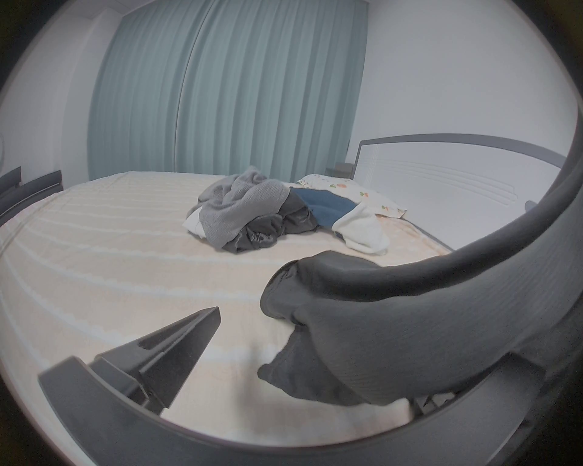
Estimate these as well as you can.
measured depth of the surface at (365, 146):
102.7cm
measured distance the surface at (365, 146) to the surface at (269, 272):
121.5cm
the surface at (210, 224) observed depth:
24.8cm
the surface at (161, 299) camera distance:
15.1cm
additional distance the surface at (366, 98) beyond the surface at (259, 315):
86.1cm
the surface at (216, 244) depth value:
25.4cm
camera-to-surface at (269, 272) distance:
24.2cm
